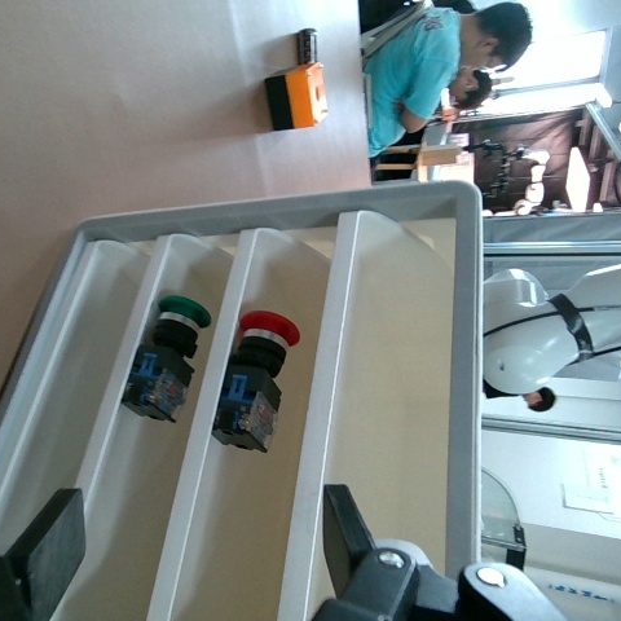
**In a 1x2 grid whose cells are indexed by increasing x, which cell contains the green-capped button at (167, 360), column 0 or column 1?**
column 0

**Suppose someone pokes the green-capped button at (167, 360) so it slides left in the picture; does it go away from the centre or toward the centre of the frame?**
away from the centre

